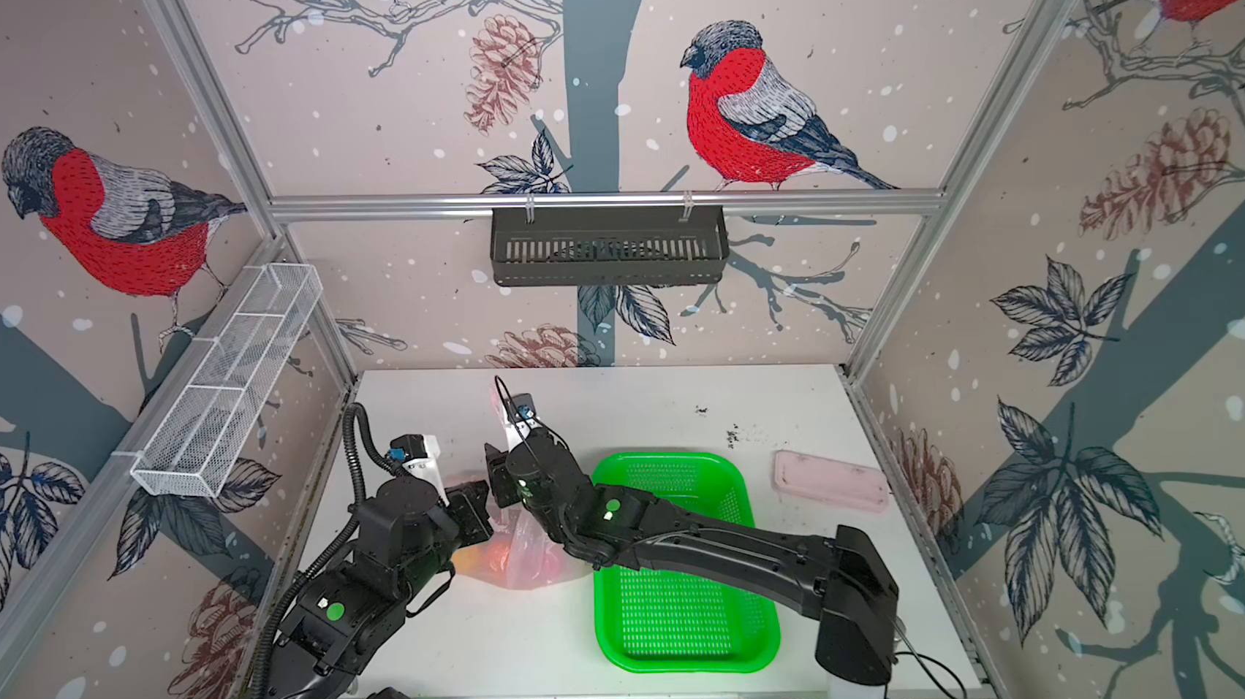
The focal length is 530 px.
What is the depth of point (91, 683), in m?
0.623
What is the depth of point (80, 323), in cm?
62.8
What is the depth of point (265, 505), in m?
0.972
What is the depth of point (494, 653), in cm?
85.1
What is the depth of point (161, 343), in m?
0.749
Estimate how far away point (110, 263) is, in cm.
67.0
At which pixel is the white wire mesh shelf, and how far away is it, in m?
(258, 330), 0.889 m
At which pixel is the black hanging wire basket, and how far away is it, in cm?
(522, 255), 96.3 cm
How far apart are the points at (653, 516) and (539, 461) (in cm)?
13.1
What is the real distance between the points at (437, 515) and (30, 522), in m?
0.447
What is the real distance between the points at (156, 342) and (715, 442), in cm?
96.8
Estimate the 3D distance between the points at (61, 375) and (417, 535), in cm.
47.4
